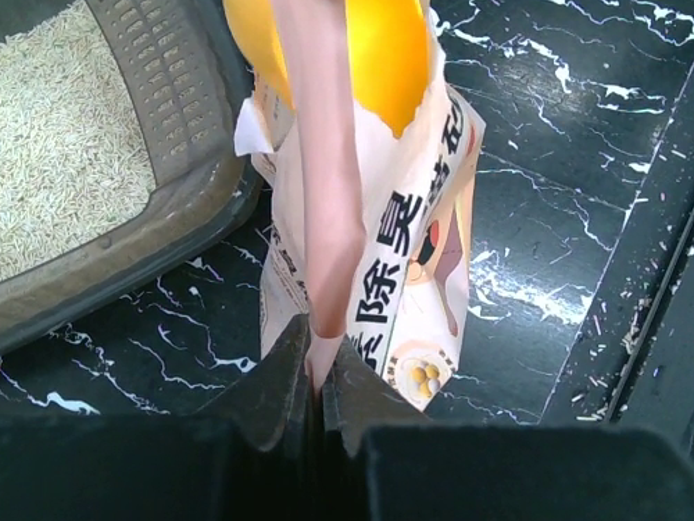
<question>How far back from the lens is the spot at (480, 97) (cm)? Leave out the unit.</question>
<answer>39.7</answer>
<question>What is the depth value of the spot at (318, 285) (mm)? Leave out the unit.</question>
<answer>99</answer>
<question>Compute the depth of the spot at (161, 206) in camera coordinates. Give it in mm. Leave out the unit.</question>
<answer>310</answer>
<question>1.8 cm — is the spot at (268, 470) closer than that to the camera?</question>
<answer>No.</answer>
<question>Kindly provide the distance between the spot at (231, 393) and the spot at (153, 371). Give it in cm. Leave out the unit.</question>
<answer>33.6</answer>
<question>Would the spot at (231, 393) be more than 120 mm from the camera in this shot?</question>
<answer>No.</answer>
